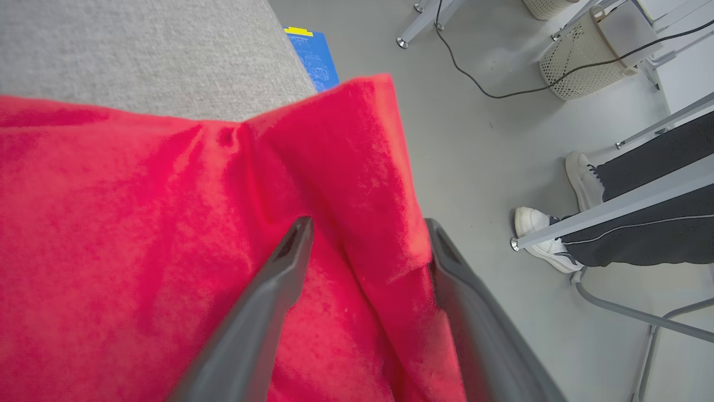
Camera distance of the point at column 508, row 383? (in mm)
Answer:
54 mm
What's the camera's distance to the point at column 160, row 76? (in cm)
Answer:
12.9 cm
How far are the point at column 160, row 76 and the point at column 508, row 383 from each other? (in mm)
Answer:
174 mm
